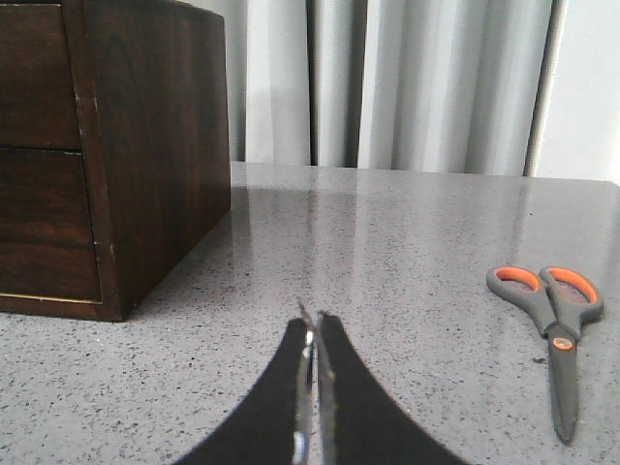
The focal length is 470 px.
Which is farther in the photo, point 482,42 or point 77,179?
point 482,42

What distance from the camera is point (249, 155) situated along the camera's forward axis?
2.539 feet

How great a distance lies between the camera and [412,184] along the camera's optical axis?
66.4cm

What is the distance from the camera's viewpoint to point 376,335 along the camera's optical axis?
12.06 inches

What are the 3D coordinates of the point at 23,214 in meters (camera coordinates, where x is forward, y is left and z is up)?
(0.294, 0.178, 0.005)

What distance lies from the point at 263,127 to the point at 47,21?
501mm

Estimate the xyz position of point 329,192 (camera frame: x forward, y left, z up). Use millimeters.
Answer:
(618, -21, 39)

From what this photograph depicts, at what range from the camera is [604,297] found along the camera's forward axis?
36.3 centimetres

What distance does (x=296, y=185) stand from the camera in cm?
64.4

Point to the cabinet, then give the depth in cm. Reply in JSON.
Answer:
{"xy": [155, 144], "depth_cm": 33.9}

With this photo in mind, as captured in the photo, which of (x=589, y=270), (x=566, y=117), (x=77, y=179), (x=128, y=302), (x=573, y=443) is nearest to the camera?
(x=573, y=443)

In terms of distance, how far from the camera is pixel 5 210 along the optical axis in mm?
295

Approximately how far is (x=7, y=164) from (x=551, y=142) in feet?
2.21

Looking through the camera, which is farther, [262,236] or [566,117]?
[566,117]

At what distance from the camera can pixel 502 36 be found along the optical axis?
0.68 meters

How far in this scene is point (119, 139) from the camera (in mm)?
292

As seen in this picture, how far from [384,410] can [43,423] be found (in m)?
0.22

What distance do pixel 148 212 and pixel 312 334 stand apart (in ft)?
0.86
